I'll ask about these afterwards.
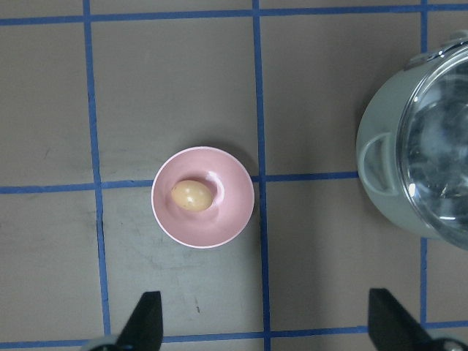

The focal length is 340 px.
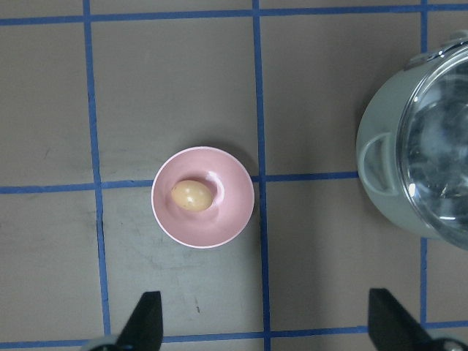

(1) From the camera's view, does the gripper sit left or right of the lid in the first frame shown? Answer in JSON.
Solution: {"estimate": "left"}
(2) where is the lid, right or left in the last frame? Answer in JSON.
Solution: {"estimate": "right"}
